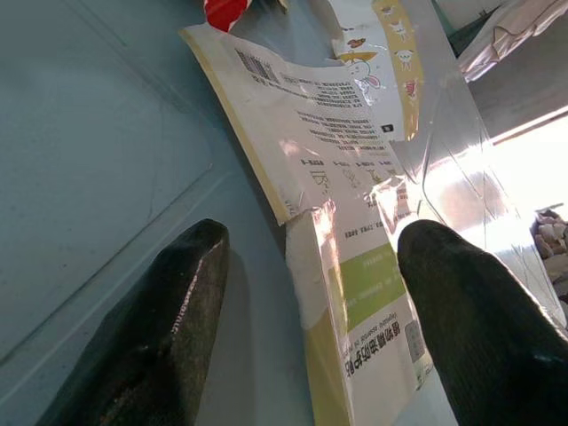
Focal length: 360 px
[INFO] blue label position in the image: No blue label in this image
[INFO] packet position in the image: (355, 292)
